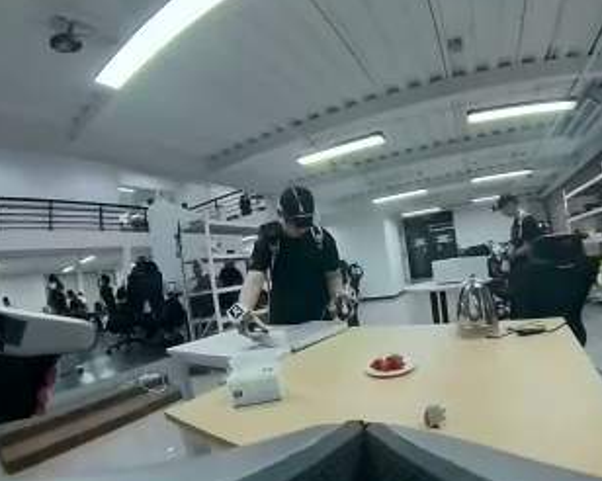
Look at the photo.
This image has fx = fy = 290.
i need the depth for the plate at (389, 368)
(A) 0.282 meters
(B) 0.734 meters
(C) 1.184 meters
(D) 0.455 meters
B
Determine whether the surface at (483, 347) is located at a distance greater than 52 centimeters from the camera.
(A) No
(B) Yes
B
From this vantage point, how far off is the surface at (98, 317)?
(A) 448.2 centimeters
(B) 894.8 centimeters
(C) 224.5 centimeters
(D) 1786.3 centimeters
A
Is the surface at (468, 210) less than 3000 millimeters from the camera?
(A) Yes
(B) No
B
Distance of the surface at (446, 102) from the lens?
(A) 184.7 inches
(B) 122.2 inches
B
